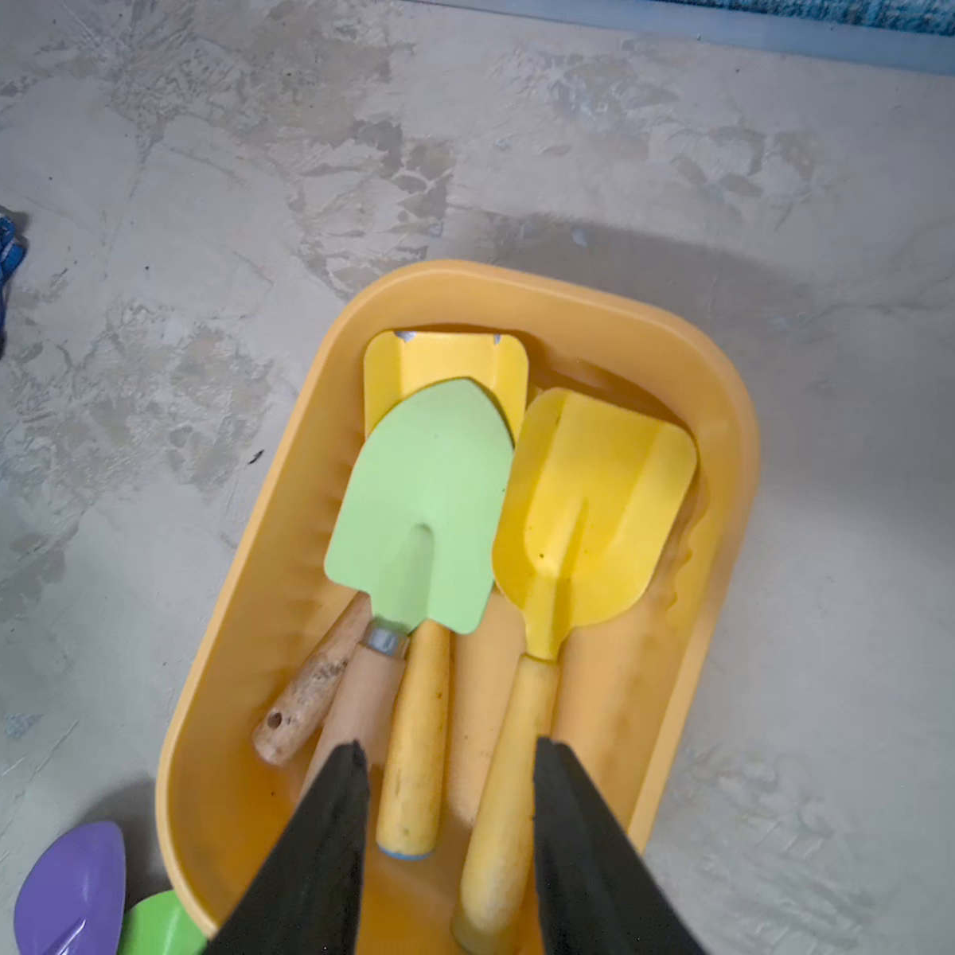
**From the tips of the fingers, how far forward along the approach axis is the square yellow blade at column 441, row 360 in centimeters?**
17.0 cm

**From the tips of the fingers, how far forward along the approach axis is the yellow shovel at column 592, row 511 in centimeters?**
13.3 cm

**From the tips of the fingers, how far forward along the approach axis is the pale green shovel at column 425, row 503 in centimeters?**
14.1 cm

**I need to point straight at the square yellow blade at column 441, row 360. How much left/right, how much up/down in centimeters?**
0.4 cm left, then 2.3 cm up

**The gripper must shift which way to line up with the yellow shovel at column 592, row 511, left or right?**
right

**L/R offset to the pale green shovel at column 425, row 503 from the tips in centimeters?**
1.0 cm left

